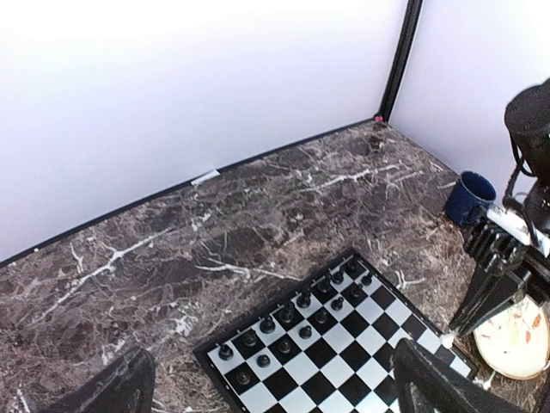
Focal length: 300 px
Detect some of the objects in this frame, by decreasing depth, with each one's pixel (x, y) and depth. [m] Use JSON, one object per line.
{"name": "black chess piece", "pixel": [351, 265], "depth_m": 0.417}
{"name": "black chess piece", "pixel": [338, 277], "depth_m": 0.398}
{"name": "black chess piece", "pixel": [323, 286], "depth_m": 0.391}
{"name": "black chess piece", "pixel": [356, 291], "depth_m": 0.386}
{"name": "black chess piece", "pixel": [303, 300], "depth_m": 0.373}
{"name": "black chess piece", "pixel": [337, 305], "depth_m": 0.368}
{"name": "black chess piece", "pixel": [321, 316], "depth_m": 0.359}
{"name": "black chess piece", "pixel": [287, 314], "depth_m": 0.356}
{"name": "black chess piece", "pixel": [267, 325], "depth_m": 0.345}
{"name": "black chess piece", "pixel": [305, 332], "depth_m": 0.338}
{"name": "black and white chessboard", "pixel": [327, 345], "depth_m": 0.335}
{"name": "black chess piece", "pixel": [249, 338], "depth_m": 0.331}
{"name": "black chess piece", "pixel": [284, 346], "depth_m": 0.328}
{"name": "black chess piece", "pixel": [225, 353], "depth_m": 0.317}
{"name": "black chess piece", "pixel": [263, 360], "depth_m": 0.315}
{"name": "black chess piece", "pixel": [243, 378], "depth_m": 0.299}

